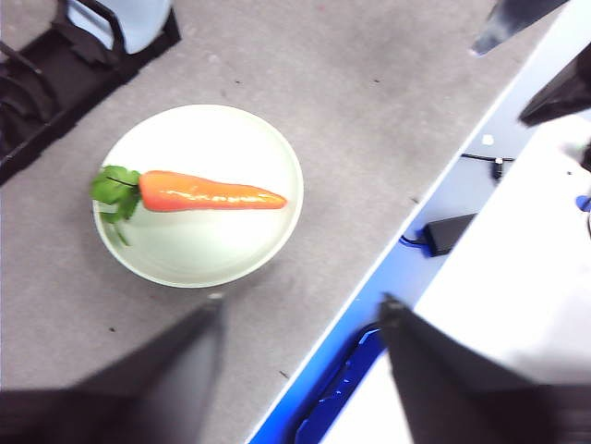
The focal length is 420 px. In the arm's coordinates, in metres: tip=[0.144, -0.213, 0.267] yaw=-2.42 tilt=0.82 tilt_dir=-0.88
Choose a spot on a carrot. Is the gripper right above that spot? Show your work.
Carrot: at (211, 193)
Going straight down, the gripper lands at: (294, 387)
Gap right in the image ~ -0.080 m
Gap up in the image ~ 0.172 m
Image right, in the arm's axes = (cos(yaw), sin(yaw)) = (cos(-2.42), sin(-2.42)) = (-0.751, -0.661)
Image up, in the arm's axes = (-sin(yaw), cos(yaw)) = (0.661, -0.751)
Move = gap right * image right + gap up * image up = -0.080 * (-0.751, -0.661) + 0.172 * (0.661, -0.751) = (0.174, -0.076) m
Target = tip + move = (0.144, -0.213) + (0.174, -0.076) = (0.318, -0.289) m
Length of the move = sqrt(0.174**2 + (-0.076)**2) = 0.190 m
Lined up (within 0.02 m)? 0.190 >= 0.02, so no
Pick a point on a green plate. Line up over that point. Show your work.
Green plate: at (199, 240)
Going straight down, the gripper lands at: (294, 387)
Gap right in the image ~ -0.094 m
Gap up in the image ~ 0.134 m
Image right, in the arm's axes = (cos(yaw), sin(yaw)) = (cos(-2.42), sin(-2.42)) = (-0.751, -0.661)
Image up, in the arm's axes = (-sin(yaw), cos(yaw)) = (0.661, -0.751)
Move = gap right * image right + gap up * image up = -0.094 * (-0.751, -0.661) + 0.134 * (0.661, -0.751) = (0.159, -0.038) m
Target = tip + move = (0.144, -0.213) + (0.159, -0.038) = (0.303, -0.251) m
Length of the move = sqrt(0.159**2 + (-0.038)**2) = 0.163 m
Lined up before moving (within 0.02 m)? 0.163 >= 0.02, so no
